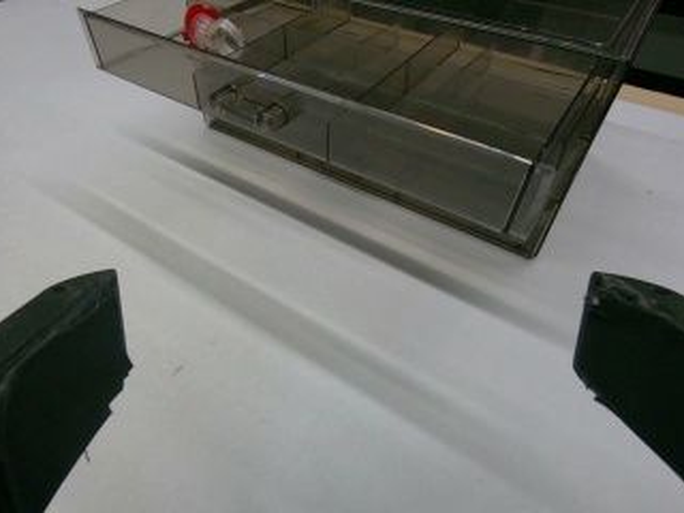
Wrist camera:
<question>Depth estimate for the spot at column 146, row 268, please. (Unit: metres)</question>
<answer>0.228</answer>
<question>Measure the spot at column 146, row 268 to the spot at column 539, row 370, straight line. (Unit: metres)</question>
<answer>0.188</answer>
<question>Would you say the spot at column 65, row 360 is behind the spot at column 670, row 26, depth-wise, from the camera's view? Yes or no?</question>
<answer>No.</answer>
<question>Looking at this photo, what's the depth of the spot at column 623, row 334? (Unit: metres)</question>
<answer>0.076</answer>
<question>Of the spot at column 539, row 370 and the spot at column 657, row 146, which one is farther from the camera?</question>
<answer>spot at column 657, row 146</answer>
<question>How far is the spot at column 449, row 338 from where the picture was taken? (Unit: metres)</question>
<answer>0.210</answer>
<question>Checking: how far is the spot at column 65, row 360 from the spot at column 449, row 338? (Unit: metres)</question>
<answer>0.172</answer>
